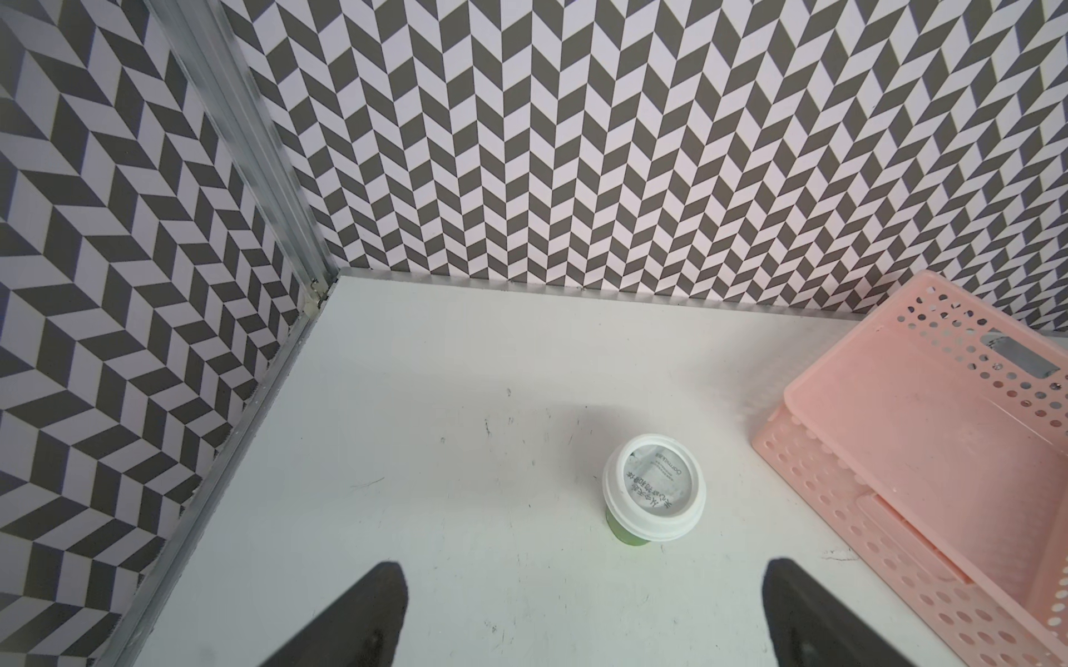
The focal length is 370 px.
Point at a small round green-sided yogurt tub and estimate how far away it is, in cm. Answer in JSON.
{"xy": [654, 487], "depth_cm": 26.7}
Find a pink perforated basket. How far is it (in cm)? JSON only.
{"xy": [914, 438], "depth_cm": 40.6}
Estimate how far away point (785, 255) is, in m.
0.474
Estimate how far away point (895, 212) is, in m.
0.432
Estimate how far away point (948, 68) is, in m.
0.330
